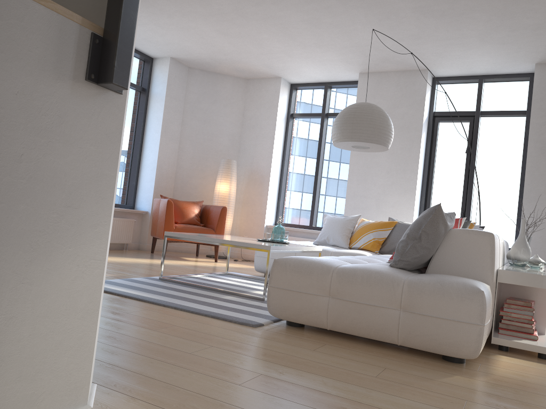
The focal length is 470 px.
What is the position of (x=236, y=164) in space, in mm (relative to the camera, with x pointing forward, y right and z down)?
(7463, -576, -635)

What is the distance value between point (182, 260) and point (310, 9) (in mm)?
3500

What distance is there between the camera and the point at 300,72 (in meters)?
7.29

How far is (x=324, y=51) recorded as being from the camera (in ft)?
20.8

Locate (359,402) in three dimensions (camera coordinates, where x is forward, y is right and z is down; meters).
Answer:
(1.75, 0.32, 0.73)

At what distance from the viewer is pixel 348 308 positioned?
8.82 ft

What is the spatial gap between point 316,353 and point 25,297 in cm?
161

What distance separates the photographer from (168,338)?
232 centimetres

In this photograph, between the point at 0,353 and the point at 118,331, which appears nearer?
the point at 0,353

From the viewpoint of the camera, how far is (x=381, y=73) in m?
6.87

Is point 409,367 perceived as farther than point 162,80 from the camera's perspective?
No

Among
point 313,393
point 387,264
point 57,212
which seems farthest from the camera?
point 387,264

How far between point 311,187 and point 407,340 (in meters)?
5.30

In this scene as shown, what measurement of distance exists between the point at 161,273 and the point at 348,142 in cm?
211

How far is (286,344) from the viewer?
8.11ft

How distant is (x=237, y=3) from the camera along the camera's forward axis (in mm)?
5224

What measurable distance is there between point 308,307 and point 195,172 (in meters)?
5.23

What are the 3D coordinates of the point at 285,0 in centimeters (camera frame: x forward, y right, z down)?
(503, 13, -217)

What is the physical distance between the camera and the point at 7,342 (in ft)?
3.34

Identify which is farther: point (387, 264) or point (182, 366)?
point (387, 264)

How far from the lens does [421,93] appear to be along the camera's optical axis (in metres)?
6.58

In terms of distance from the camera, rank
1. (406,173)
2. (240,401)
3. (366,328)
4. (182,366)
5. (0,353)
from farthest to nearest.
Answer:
(406,173) > (366,328) > (182,366) > (240,401) > (0,353)

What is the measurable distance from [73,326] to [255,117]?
271 inches
